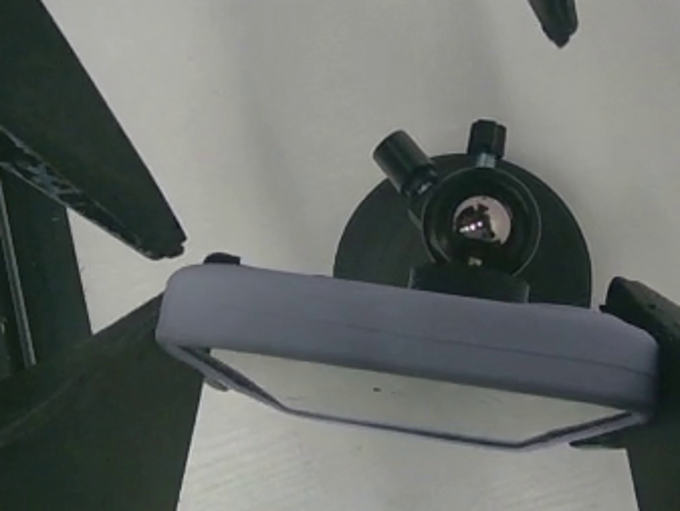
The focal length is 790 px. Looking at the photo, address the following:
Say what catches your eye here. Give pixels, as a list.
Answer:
- phone stand (465, 223)

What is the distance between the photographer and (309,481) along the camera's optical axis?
349 mm

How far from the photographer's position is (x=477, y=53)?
362 mm

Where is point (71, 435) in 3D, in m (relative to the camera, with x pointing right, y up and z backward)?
(-0.031, -0.021, -0.096)

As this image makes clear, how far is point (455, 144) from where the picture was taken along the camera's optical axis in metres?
0.36

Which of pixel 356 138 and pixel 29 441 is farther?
pixel 356 138

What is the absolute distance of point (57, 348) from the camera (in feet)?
1.23

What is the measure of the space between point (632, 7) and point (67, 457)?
339 mm

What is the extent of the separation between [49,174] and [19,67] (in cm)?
2.0

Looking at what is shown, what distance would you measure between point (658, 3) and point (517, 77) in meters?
0.08

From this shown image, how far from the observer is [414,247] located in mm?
342

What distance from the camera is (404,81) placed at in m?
0.37

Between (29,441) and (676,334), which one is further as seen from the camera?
(676,334)

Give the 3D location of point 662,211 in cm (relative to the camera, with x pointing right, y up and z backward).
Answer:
(14.5, 2.0, -34.0)

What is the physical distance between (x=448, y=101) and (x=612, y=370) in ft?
0.88

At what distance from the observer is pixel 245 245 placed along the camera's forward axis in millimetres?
368

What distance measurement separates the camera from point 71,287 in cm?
37.7

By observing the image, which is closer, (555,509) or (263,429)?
(555,509)
